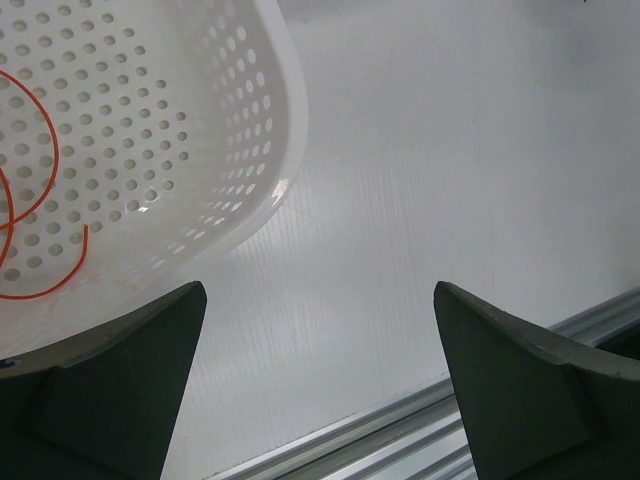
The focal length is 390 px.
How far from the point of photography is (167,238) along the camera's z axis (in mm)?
216

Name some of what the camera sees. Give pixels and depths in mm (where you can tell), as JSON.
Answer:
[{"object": "tabletop", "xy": [400, 199], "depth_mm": 325}, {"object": "orange cable", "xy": [30, 295]}]

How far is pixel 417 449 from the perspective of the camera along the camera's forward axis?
1.159ft

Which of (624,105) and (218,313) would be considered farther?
(624,105)

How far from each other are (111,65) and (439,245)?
0.277m

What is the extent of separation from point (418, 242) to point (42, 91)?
278 millimetres

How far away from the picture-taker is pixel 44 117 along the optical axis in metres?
0.213

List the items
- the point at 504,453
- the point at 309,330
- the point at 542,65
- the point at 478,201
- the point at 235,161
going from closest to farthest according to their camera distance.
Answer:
the point at 504,453, the point at 235,161, the point at 309,330, the point at 478,201, the point at 542,65

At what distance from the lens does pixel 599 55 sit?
430 mm

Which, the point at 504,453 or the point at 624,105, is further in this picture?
the point at 624,105

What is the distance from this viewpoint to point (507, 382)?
9.2cm

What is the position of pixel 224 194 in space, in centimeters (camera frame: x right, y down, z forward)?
(-5.6, -2.9, 22.3)

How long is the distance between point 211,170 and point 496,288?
290mm

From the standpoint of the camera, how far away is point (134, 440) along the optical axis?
0.095 metres

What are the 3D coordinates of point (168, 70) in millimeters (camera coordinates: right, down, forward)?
(-95, -108, 239)

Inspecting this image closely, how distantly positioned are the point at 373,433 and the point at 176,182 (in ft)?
0.835

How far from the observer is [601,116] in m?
0.438

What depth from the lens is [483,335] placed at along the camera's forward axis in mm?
105
